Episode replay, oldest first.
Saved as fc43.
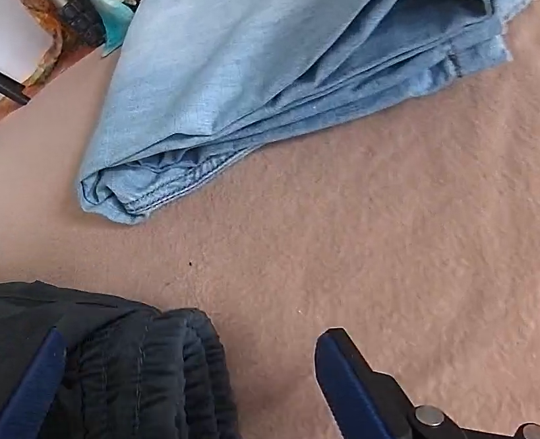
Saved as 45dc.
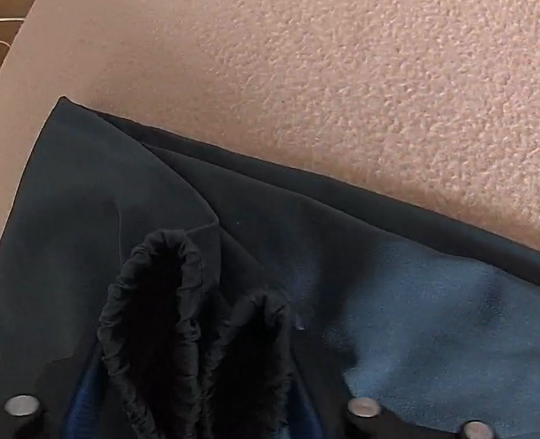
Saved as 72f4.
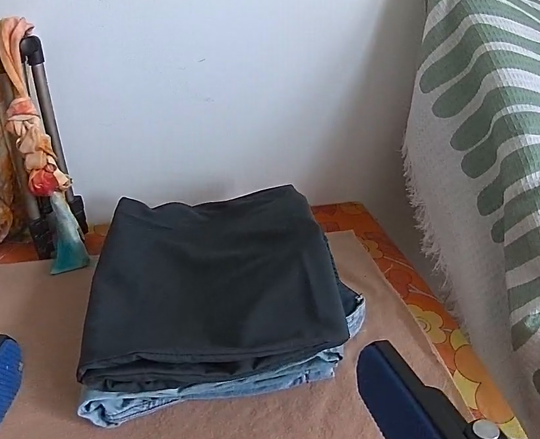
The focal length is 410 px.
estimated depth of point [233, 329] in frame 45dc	9 centimetres
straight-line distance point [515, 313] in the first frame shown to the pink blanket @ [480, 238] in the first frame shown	3 centimetres
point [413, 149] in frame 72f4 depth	55 centimetres
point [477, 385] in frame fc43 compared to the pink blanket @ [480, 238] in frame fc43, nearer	point [477, 385] in frame fc43
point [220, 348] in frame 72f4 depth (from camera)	30 centimetres
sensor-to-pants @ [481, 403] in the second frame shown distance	10 centimetres
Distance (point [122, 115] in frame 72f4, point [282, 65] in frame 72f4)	23 centimetres
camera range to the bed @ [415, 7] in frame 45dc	13 centimetres
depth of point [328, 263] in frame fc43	17 centimetres
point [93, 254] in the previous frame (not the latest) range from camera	15 centimetres
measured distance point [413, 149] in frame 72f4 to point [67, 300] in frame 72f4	50 centimetres
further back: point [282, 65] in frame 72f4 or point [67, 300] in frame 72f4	point [282, 65] in frame 72f4
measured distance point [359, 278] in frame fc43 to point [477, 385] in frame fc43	6 centimetres
